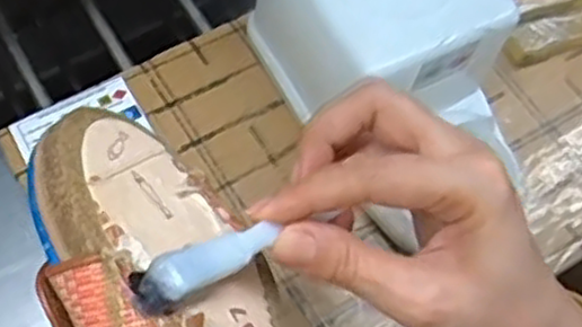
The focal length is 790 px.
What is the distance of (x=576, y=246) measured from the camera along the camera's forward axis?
0.478m

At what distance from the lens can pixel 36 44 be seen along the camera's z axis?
841 millimetres

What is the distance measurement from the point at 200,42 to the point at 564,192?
0.238m

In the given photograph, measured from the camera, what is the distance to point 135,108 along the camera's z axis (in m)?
0.478

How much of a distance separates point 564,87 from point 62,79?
0.515 meters

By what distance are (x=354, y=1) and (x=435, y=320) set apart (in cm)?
18.3

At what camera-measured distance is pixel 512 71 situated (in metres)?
0.516

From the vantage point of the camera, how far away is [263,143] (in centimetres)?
47.8

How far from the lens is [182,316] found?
243mm

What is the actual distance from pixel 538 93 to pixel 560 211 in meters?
0.077

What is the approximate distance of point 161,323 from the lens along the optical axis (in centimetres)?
23.9

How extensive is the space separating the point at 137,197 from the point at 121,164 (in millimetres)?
15

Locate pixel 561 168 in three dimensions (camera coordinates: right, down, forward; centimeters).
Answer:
(15.9, 0.2, 49.8)

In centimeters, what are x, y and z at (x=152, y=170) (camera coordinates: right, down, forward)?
(-5.2, 0.3, 29.3)

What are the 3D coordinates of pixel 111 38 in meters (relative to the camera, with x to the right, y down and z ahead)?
(-0.129, -0.089, 0.553)

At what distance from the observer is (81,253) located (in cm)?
24.4

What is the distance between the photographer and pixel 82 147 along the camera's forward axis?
0.275 m
